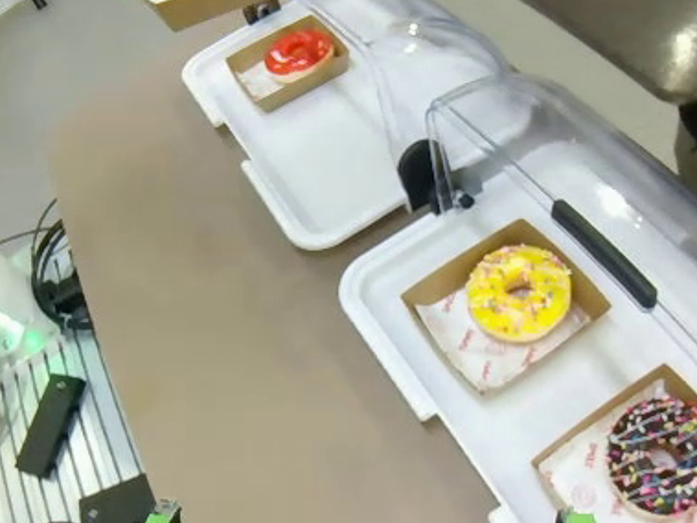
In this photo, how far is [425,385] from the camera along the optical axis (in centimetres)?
57.1

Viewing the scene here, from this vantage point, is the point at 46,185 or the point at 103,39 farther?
the point at 103,39

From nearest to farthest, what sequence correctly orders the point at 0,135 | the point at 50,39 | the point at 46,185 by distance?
1. the point at 46,185
2. the point at 0,135
3. the point at 50,39

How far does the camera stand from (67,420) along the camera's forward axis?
0.848m

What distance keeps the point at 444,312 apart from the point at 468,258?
5.6 cm

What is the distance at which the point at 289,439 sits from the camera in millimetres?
593

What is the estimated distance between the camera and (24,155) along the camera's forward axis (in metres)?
2.514

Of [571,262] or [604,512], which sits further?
[571,262]

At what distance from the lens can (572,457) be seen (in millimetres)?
497

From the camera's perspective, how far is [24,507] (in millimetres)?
786

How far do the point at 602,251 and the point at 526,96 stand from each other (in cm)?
19.3

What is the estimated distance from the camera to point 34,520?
0.770 meters

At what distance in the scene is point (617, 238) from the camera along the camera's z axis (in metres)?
0.419

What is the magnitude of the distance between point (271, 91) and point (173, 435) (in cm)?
47.5

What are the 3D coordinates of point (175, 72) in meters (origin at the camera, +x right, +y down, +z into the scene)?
(-0.266, -0.298, 0.994)

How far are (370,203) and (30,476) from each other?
582mm

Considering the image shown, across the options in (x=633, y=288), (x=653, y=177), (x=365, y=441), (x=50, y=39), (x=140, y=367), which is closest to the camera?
(x=633, y=288)

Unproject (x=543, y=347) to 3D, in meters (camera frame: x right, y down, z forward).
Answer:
(0.167, 0.071, 0.553)

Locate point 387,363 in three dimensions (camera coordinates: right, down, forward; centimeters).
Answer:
(3.4, 8.9, 58.1)

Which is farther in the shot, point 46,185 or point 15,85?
point 15,85

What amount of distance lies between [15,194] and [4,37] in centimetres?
155.5

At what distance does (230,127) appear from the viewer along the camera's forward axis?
838 mm

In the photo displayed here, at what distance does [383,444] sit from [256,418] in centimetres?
12.8
